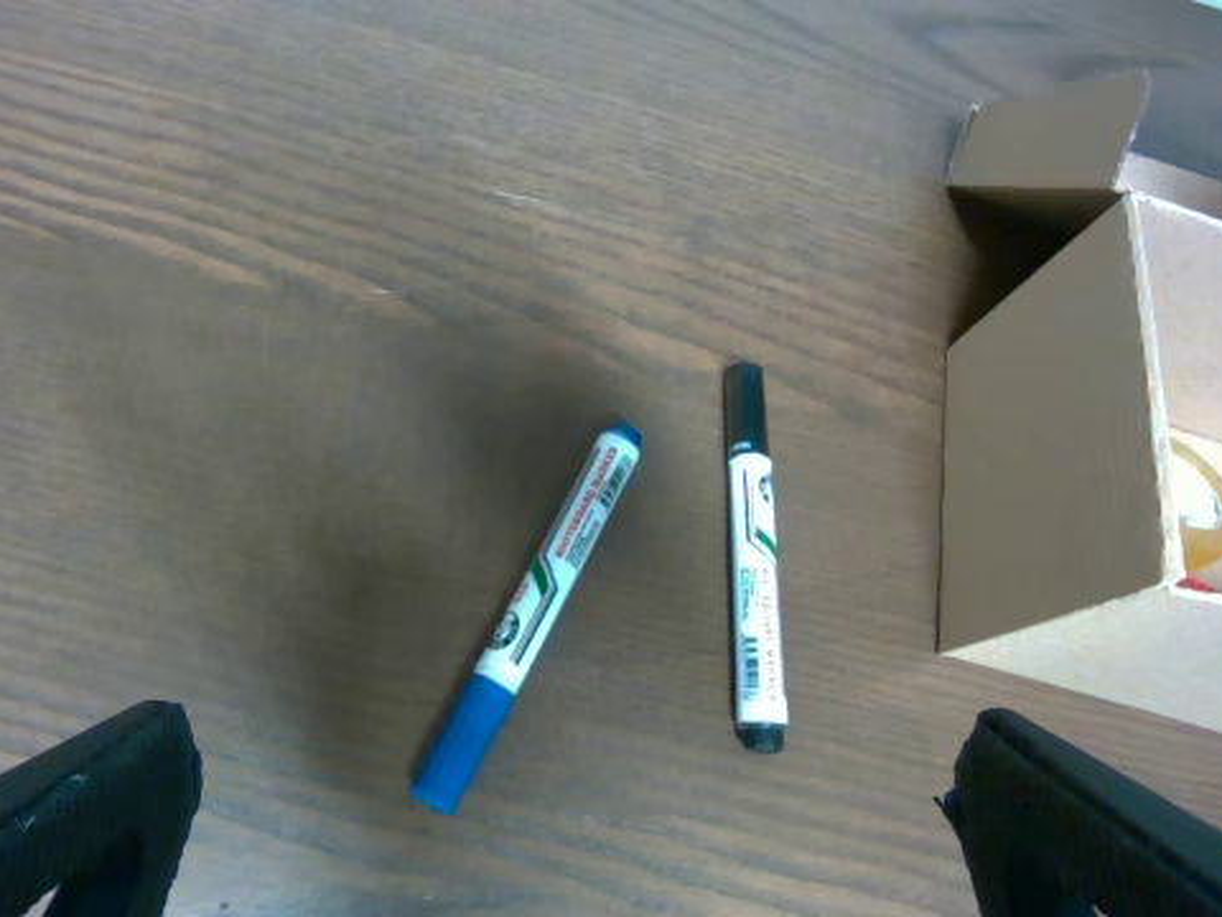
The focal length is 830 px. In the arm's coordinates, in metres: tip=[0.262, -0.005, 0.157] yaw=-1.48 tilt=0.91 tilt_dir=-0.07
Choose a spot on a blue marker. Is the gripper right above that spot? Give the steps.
Blue marker: at (482, 709)
Going straight down, the gripper lands at: (452, 805)
Offset right in the picture ≈ 0.007 m
Offset up in the picture ≈ 0.026 m
Picture right, in the arm's axes = (cos(yaw), sin(yaw)) = (cos(-1.48), sin(-1.48)) = (0.091, -0.996)
Picture up, in the arm's axes = (-sin(yaw), cos(yaw)) = (0.996, 0.091)
Move = offset right · picture right + offset up · picture up = 0.007 · (0.091, -0.996) + 0.026 · (0.996, 0.091) = (0.027, -0.005) m
Target = tip + move = (0.262, -0.005) + (0.027, -0.005) = (0.289, -0.010) m
Length of the move = √(0.027² + (-0.005)²) = 0.027 m
Lined up (within 0.02 m)? 0.027 ≥ 0.02, so no
